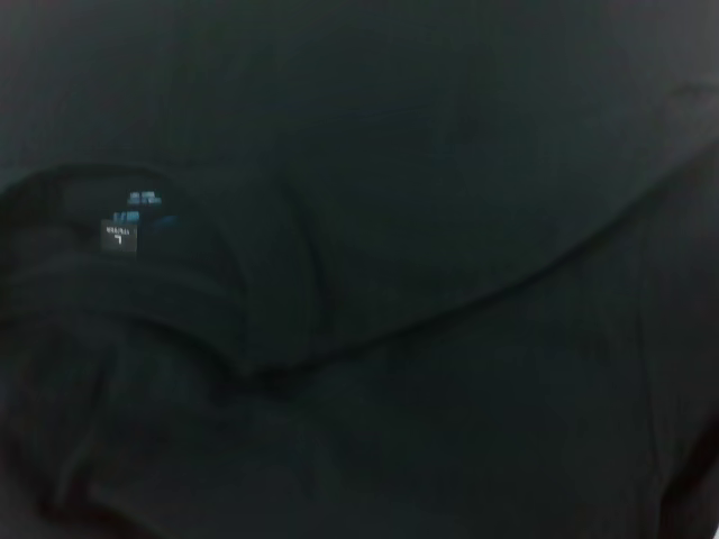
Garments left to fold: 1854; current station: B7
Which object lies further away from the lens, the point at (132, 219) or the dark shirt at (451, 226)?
the point at (132, 219)

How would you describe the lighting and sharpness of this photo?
Very dim and blurry

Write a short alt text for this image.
A close view of a dark garment with its neckline and a small size tag on the left.

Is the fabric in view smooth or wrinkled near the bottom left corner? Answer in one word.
Wrinkled

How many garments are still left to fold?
There are 1854 garments left to fold.

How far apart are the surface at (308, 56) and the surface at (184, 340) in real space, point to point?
6.4 in

